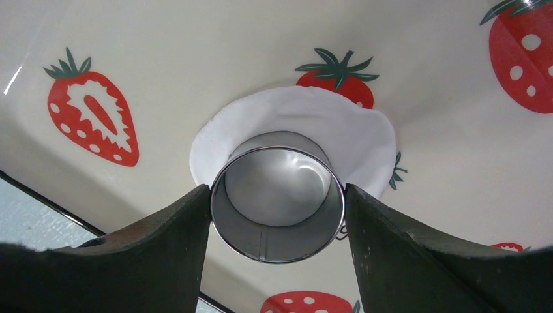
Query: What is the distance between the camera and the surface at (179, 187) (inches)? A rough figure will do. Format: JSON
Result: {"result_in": 7}
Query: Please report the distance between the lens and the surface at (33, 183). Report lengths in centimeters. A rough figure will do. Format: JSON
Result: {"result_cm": 18}
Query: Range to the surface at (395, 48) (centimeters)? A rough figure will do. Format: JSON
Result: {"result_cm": 15}
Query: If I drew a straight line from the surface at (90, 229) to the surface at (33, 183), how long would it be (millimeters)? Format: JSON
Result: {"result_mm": 45}
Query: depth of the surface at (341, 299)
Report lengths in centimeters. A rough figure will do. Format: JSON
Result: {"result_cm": 21}
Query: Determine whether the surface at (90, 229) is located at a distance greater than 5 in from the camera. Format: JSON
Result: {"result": true}
